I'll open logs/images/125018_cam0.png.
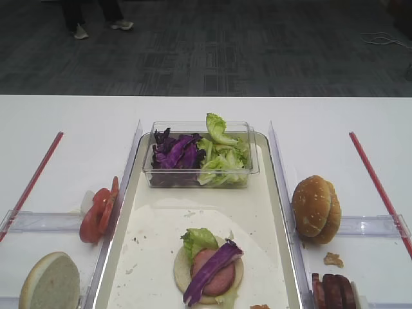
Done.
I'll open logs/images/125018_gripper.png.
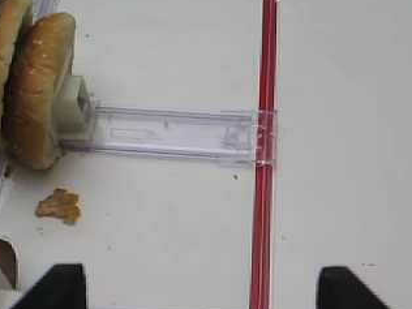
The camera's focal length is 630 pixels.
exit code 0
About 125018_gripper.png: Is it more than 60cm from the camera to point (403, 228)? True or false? False
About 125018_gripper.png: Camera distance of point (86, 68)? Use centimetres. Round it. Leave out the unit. 38
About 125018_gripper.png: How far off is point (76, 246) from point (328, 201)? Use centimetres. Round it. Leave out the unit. 13
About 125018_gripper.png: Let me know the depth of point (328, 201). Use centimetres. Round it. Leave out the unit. 33
